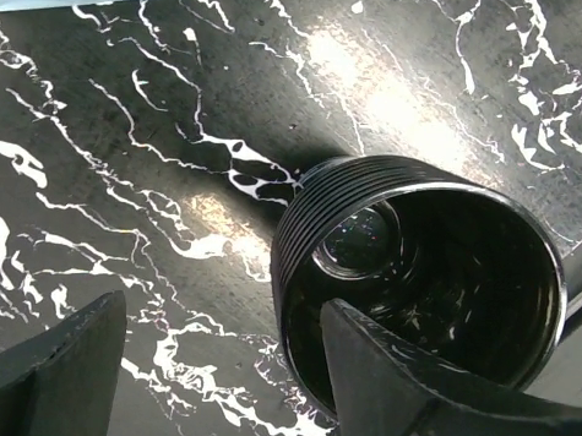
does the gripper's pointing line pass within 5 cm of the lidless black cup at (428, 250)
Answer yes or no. no
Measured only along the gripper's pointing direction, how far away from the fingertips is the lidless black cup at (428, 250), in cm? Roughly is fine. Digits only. 8
